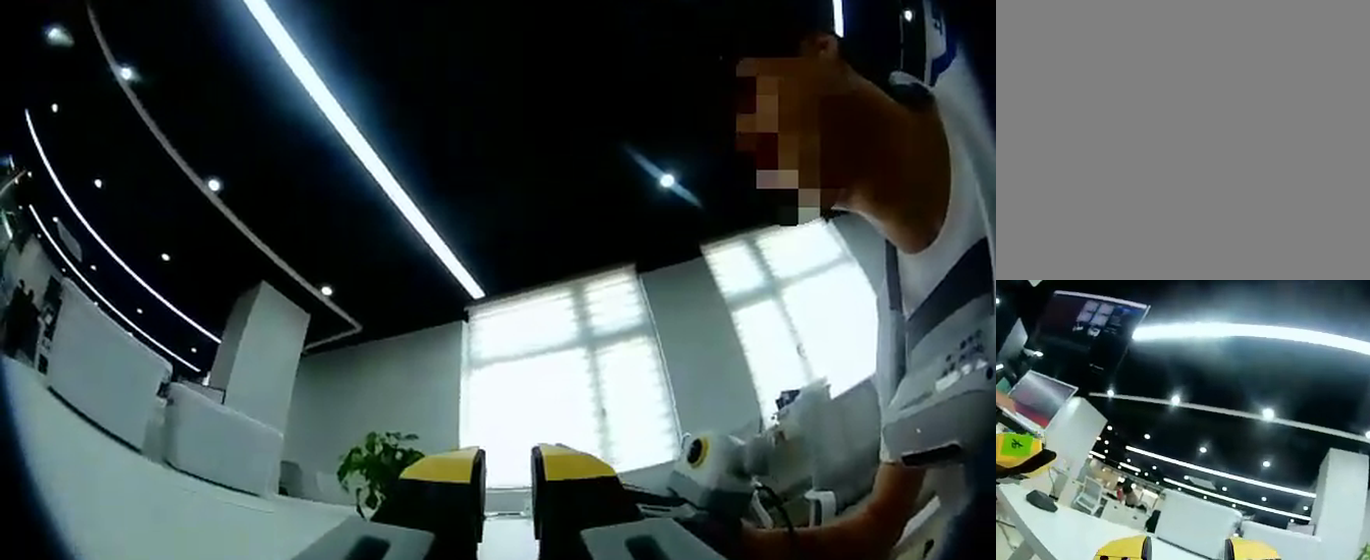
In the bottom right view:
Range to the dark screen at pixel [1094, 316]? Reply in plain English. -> The camera's distance to the dark screen at pixel [1094, 316] comes out to 33.5 inches.
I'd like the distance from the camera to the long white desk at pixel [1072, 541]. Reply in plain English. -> From the lens, the long white desk at pixel [1072, 541] is about 12.6 inches away.
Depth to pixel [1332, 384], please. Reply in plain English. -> The z-distance from the camera to pixel [1332, 384] is 90.4 inches.
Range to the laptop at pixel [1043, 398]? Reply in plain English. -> From the viewpoint of this photo, the laptop at pixel [1043, 398] is 31.2 inches away.
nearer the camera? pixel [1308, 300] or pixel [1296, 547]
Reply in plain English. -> Depth-wise, of pixel [1308, 300] and pixel [1296, 547], the nearer is pixel [1296, 547].
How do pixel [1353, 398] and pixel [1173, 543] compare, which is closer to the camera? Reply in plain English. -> Comparing pixel [1353, 398] with pixel [1173, 543], the nearer to the camera is pixel [1173, 543].
